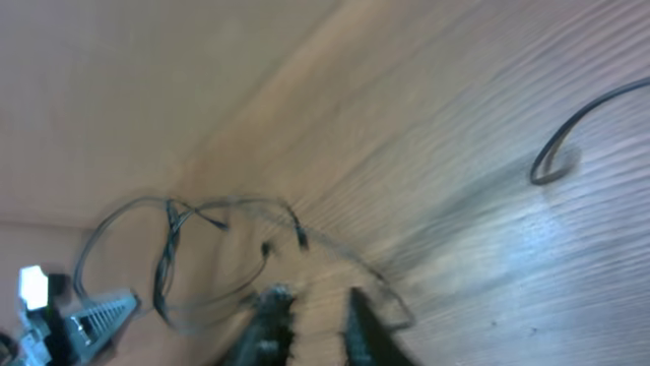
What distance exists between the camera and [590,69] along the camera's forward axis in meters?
0.293

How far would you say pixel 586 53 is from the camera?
0.975 feet

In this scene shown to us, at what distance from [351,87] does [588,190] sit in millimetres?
305

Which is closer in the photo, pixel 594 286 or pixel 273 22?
pixel 594 286

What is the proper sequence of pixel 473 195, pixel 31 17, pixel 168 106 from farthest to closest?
pixel 168 106 > pixel 31 17 > pixel 473 195

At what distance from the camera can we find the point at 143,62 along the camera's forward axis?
53.6 centimetres

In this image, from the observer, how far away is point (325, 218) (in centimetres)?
46.6

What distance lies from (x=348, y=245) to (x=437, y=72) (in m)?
0.240

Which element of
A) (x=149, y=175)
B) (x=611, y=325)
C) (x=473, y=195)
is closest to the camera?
(x=611, y=325)

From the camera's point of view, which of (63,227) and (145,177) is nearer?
(145,177)

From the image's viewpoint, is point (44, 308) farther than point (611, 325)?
Yes

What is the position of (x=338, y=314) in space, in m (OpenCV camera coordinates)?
(0.021, 0.171, 0.423)

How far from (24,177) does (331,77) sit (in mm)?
726

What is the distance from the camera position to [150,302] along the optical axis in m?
0.773

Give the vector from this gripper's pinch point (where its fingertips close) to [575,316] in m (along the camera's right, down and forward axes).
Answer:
(0.210, 0.078, 0.176)

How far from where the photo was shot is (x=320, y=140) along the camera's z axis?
0.499m

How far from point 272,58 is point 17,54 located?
1.227ft

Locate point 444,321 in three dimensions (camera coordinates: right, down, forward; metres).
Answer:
(0.126, 0.144, 0.337)

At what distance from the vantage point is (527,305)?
293mm

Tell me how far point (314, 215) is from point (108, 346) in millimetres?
306

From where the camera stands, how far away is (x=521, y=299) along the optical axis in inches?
11.70

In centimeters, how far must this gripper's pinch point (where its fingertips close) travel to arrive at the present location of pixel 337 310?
35.6

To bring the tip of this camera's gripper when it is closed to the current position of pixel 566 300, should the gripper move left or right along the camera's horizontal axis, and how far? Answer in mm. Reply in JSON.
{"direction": "right", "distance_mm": 207}

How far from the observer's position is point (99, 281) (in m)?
1.000

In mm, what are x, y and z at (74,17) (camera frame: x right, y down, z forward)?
(-342, -225, 450)

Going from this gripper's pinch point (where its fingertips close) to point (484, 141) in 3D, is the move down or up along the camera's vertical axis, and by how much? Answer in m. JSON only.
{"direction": "up", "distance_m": 0.076}

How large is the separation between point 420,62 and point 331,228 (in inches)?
9.59
